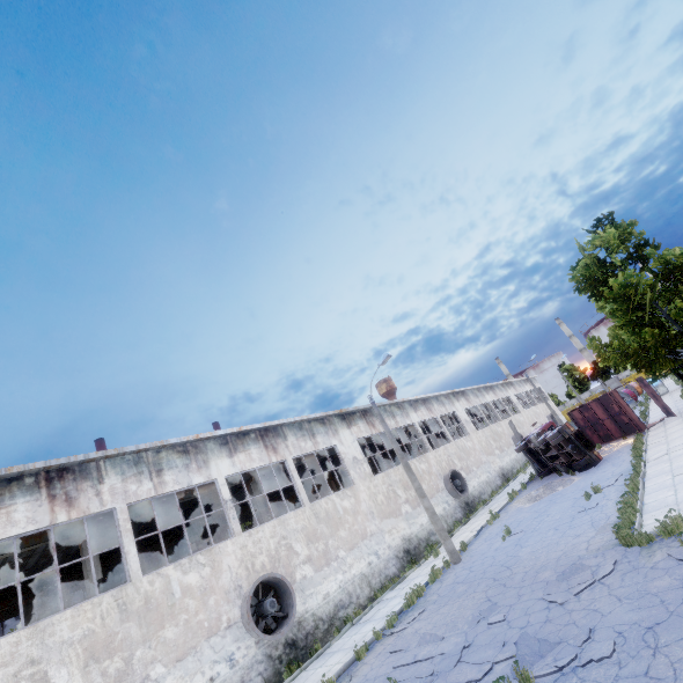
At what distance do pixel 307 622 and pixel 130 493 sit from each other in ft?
29.7

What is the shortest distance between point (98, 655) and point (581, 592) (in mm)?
13708

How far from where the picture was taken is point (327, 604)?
16.4 metres

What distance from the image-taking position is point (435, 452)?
29772 millimetres

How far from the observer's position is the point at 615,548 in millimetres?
9998

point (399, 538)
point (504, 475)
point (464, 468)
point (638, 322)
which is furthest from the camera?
point (504, 475)

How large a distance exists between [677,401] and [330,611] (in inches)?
1237

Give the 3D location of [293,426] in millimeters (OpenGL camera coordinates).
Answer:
(-2772, -5065, -21607)

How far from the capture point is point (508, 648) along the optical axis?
25.9ft

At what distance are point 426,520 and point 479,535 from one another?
15.5 ft

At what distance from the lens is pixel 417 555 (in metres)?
21.7

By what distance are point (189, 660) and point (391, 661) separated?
6.96m

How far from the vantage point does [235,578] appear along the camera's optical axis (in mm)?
14710

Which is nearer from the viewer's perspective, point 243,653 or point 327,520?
point 243,653

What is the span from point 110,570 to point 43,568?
4.19 metres

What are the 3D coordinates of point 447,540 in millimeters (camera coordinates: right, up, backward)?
(5022, -9433, -17157)

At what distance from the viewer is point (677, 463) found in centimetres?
1421

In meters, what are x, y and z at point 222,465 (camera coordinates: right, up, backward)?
(-5.52, -5.89, -17.30)

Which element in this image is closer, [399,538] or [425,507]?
[425,507]

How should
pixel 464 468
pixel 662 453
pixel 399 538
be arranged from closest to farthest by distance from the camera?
1. pixel 662 453
2. pixel 399 538
3. pixel 464 468

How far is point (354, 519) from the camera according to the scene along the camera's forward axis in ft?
66.7

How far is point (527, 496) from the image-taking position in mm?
23685

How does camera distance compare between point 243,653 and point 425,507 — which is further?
point 425,507
